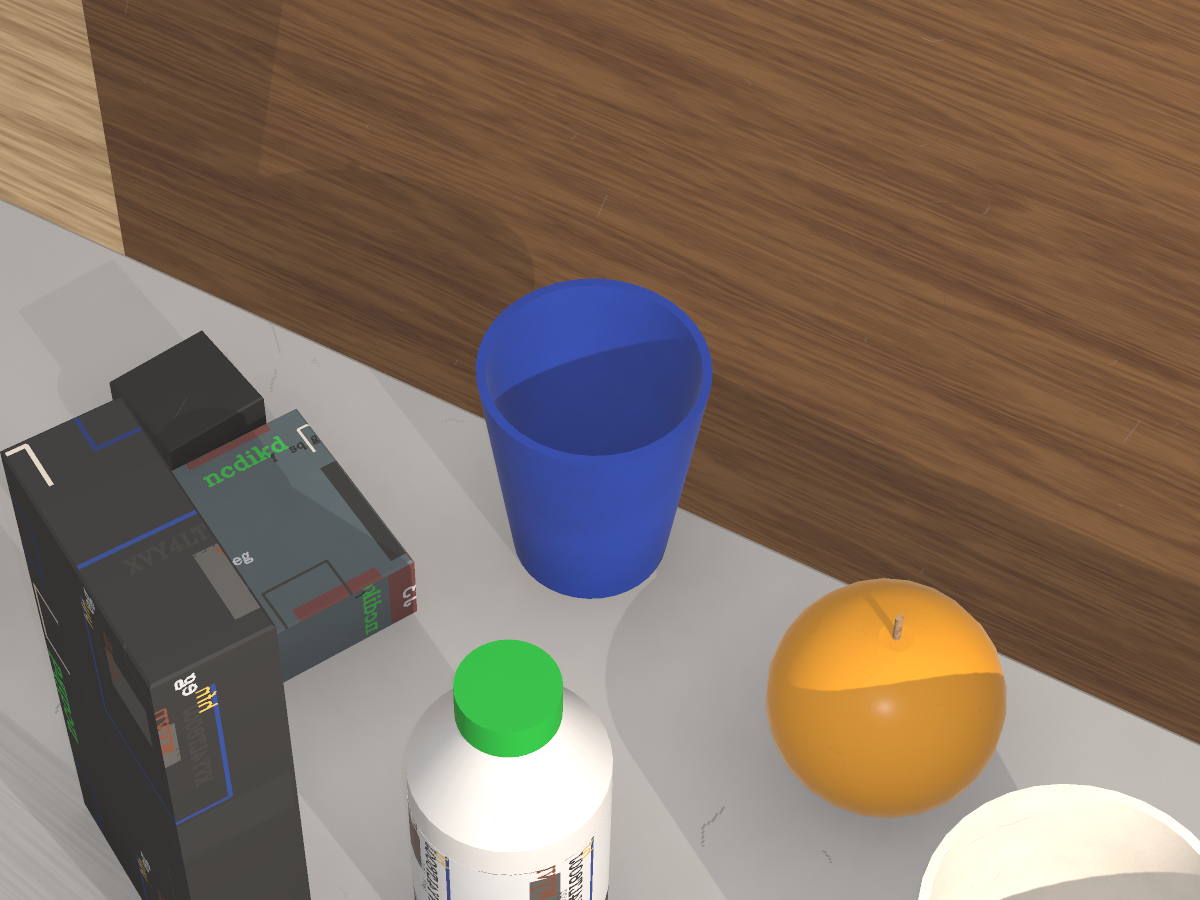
range to the bottle at (x=509, y=784): 815 mm
range to the cup at (x=592, y=402): 984 mm
range to the point at (x=925, y=604): 904 mm
range to the point at (x=202, y=433): 976 mm
range to the point at (x=38, y=654): 966 mm
range to the point at (x=320, y=607): 943 mm
estimated 3D distance, the cup at (x=592, y=402) to the bottle at (x=509, y=784): 202 mm
